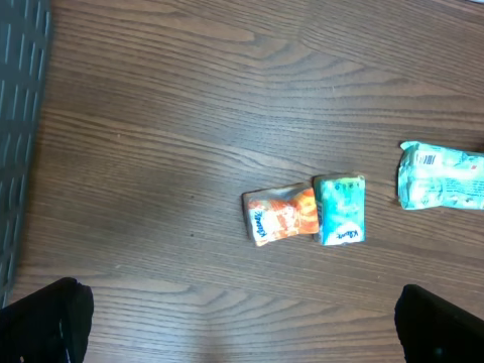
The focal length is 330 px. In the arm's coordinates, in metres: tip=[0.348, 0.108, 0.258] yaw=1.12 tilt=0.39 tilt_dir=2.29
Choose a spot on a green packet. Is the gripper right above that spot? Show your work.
Green packet: at (451, 177)
Spot straight below the gripper: (201, 188)
Error right in the picture ≈ 0.283 m
Error up in the picture ≈ 0.015 m
Picture right, in the arm's axes = (cos(yaw), sin(yaw)) = (cos(1.12), sin(1.12)) = (0.436, 0.900)
Picture up, in the arm's axes = (-sin(yaw), cos(yaw)) = (-0.900, 0.436)
Move = error right × picture right + error up × picture up = 0.283 × (0.436, 0.900) + 0.015 × (-0.900, 0.436) = (0.110, 0.261) m
New position = tip + move = (0.348, 0.108) + (0.110, 0.261) = (0.458, 0.369) m
Distance to move = √(0.110² + 0.261²) = 0.283 m
Lined up (within 0.02 m)? 0.283 ≥ 0.02, so no
